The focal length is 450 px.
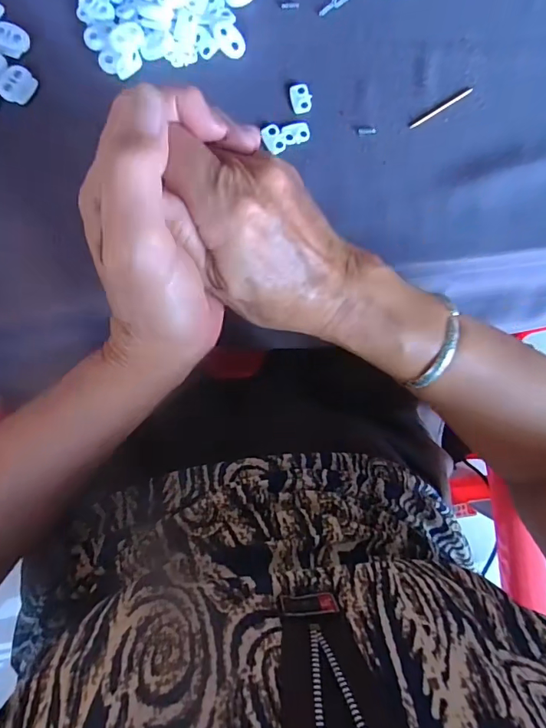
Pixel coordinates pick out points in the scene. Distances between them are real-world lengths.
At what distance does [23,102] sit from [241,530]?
290 millimetres

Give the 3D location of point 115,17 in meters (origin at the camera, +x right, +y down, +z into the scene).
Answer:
(-0.100, -0.221, 0.286)

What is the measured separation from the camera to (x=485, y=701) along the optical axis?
16.5 centimetres

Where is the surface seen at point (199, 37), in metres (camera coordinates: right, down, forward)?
(-0.048, -0.212, 0.293)

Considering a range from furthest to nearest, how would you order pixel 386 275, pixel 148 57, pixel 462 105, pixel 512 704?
pixel 462 105, pixel 148 57, pixel 386 275, pixel 512 704

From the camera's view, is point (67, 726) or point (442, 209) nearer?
point (67, 726)

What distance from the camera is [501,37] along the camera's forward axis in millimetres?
329

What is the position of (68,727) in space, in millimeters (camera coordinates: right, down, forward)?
(-75, 133, 165)

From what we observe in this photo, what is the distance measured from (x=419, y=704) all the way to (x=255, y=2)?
399mm

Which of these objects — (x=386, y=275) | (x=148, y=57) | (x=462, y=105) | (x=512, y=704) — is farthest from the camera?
(x=462, y=105)

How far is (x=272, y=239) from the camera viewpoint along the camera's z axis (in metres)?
0.199

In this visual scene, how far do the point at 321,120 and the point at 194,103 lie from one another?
0.147 metres

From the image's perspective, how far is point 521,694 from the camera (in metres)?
0.171

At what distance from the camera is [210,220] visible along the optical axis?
189 mm

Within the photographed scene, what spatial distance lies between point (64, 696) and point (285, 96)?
0.347 metres

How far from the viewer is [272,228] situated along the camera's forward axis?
197mm

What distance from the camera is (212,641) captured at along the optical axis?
18.5 centimetres

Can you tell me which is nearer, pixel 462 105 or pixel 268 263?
pixel 268 263

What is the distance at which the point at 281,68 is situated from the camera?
0.303m

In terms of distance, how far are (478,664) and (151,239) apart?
0.211 meters

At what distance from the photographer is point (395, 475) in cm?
30.2

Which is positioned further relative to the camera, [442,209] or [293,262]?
[442,209]

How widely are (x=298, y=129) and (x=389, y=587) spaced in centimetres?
28.0
